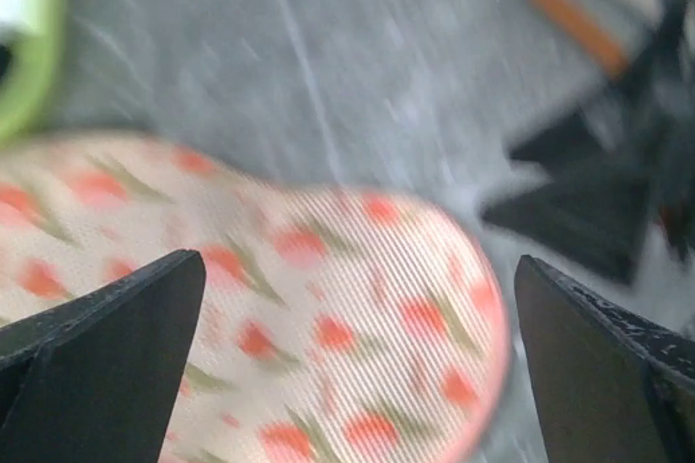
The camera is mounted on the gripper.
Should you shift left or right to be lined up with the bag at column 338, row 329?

Left

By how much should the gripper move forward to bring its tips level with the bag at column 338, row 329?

6.7 centimeters

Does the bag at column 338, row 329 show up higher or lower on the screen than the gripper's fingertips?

Lower

